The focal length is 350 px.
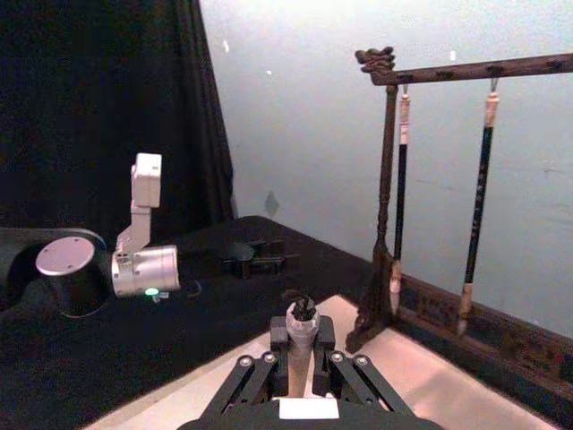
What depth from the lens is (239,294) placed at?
62.2cm

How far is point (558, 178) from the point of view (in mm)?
413

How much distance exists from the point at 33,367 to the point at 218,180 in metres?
0.674

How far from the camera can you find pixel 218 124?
101.8cm

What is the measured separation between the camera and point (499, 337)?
356 mm

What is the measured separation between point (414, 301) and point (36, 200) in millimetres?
845

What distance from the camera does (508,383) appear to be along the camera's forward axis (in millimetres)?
395

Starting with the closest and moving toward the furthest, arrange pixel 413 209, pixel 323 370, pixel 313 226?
pixel 323 370, pixel 413 209, pixel 313 226

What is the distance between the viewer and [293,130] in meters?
0.786

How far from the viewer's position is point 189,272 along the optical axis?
434 mm

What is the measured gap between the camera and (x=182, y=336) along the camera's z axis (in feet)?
1.719

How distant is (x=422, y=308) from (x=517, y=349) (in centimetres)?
10.3

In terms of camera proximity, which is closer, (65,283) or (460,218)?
(65,283)

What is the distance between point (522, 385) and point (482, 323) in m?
0.103

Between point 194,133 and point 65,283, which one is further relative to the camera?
point 194,133

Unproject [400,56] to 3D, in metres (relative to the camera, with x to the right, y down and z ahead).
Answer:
(0.177, -0.241, 0.533)

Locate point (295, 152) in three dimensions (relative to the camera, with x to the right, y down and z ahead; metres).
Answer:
(0.024, -0.142, 0.802)

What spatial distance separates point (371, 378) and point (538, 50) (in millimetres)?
446

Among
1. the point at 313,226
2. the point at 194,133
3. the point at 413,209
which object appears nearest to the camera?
the point at 413,209

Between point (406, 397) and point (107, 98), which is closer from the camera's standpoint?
point (406, 397)

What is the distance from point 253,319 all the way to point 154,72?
2.338 ft

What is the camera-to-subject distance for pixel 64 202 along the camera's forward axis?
0.851m

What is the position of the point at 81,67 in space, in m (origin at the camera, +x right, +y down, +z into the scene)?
(-0.472, -0.345, 0.815)
